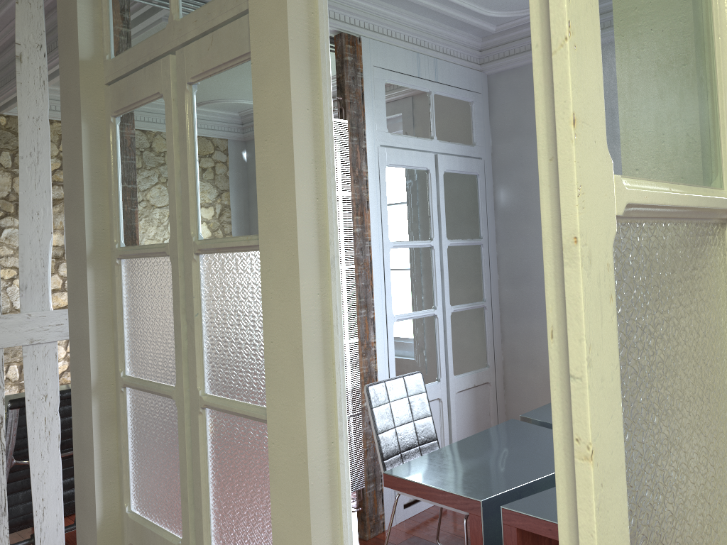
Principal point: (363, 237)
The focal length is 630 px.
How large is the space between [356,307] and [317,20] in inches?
87.6

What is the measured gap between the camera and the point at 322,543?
1.32 m

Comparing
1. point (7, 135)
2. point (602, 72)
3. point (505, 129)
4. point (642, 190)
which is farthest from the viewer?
point (7, 135)

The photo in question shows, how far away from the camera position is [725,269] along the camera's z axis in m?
0.76

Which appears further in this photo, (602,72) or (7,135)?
(7,135)

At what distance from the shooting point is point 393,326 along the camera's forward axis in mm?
3670

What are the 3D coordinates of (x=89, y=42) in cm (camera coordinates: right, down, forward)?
(-93, -66, 214)

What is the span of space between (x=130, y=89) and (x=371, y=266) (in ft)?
5.99

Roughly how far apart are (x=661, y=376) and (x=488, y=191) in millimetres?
3893

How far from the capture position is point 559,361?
1.59 feet

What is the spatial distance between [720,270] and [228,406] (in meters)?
1.26

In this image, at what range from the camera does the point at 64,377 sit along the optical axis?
5.17 metres

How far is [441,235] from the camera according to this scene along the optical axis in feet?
13.2

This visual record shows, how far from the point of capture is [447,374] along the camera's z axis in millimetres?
4004

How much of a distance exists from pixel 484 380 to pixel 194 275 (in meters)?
2.94

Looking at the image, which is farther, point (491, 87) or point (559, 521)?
point (491, 87)

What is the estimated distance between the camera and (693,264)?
2.23 feet

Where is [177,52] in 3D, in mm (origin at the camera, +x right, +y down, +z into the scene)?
(-538, -533, 1814)

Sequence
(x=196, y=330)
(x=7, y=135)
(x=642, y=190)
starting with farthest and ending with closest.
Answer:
1. (x=7, y=135)
2. (x=196, y=330)
3. (x=642, y=190)

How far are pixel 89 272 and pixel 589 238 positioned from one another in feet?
6.43

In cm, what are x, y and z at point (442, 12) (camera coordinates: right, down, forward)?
(48, -135, 377)

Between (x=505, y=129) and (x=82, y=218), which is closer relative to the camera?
(x=82, y=218)

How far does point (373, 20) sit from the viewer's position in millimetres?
3642
